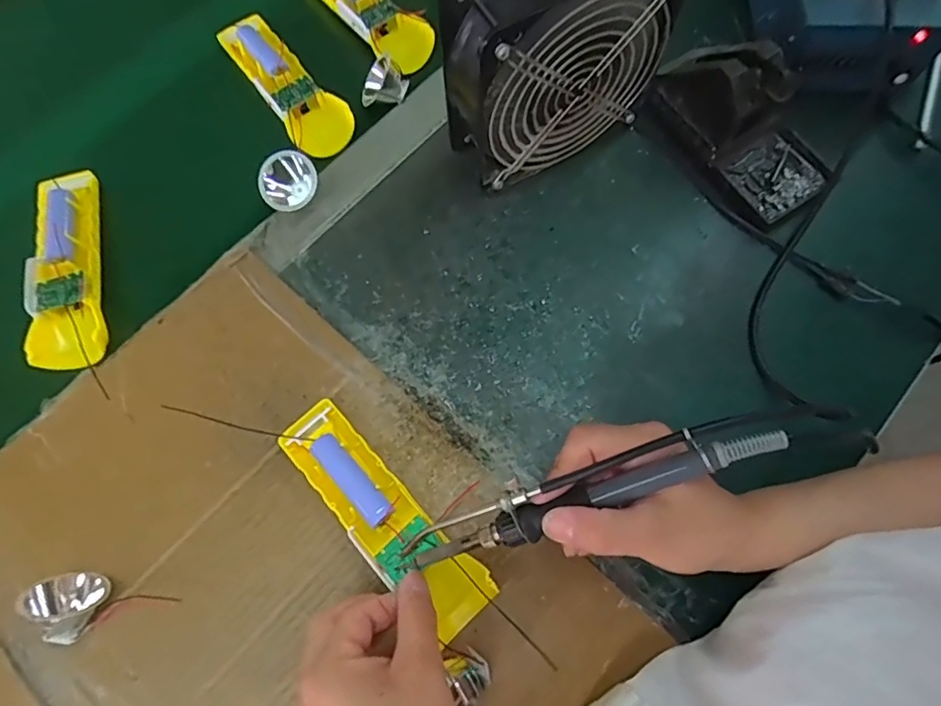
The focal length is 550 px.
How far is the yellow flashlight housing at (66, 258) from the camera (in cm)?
40.3
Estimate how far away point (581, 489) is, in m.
0.269
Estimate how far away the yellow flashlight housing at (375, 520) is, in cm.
33.1
